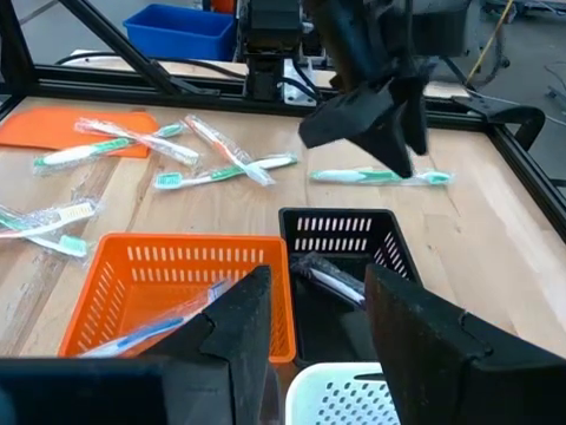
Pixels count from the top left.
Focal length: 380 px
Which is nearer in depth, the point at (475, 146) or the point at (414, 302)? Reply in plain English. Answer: It's the point at (414, 302).
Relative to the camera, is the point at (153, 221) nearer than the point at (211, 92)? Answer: yes
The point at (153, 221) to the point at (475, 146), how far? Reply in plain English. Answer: Best guess: 48 cm.
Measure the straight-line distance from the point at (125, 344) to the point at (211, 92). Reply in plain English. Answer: They're about 43 cm apart.
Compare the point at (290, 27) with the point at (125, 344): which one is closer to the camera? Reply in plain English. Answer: The nearer one is the point at (125, 344).
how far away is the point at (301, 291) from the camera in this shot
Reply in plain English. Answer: The depth is 36 cm.
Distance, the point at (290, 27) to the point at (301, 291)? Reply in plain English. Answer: Roughly 34 cm in a straight line.
